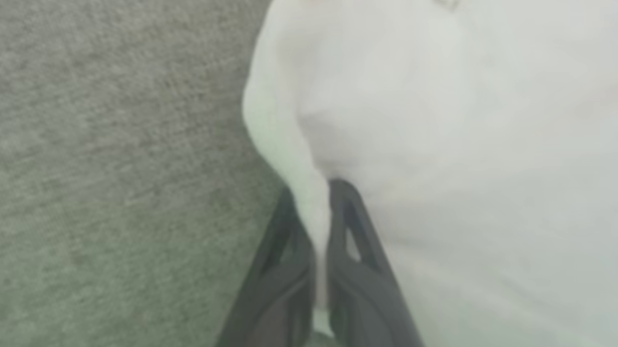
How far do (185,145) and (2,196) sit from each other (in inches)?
1.31

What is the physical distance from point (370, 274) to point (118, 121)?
0.053m

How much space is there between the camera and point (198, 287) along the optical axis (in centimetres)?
9.6

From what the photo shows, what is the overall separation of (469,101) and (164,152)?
0.061 meters

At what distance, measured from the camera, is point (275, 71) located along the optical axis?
93 millimetres

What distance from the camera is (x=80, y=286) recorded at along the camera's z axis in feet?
0.305

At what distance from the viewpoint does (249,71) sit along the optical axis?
0.310 feet

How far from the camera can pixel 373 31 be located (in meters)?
0.097

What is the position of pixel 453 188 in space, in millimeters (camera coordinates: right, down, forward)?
(29, 3, 99)

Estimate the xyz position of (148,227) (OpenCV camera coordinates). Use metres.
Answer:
(-0.030, 0.010, 0.094)

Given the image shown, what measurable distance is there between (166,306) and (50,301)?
0.021 meters

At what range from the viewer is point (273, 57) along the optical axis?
0.093 metres

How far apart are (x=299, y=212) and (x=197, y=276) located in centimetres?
2.3

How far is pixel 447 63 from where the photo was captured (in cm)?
9.8

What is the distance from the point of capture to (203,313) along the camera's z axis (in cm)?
9.6

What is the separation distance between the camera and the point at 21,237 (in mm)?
91

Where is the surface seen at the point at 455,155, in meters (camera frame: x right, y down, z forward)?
(0.029, -0.004, 0.099)
